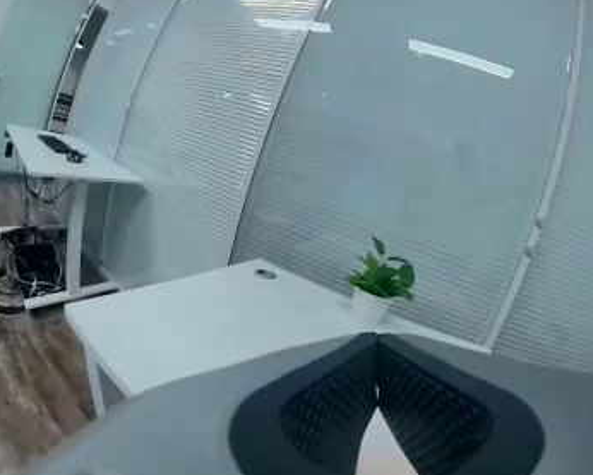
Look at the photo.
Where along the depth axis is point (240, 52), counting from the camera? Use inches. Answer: 42.8
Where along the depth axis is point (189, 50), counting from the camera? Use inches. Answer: 48.8
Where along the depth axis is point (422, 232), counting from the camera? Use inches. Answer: 32.1
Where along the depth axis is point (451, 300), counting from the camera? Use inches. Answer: 31.2
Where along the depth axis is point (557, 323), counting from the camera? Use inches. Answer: 24.2
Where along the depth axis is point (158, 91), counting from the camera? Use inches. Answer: 53.3
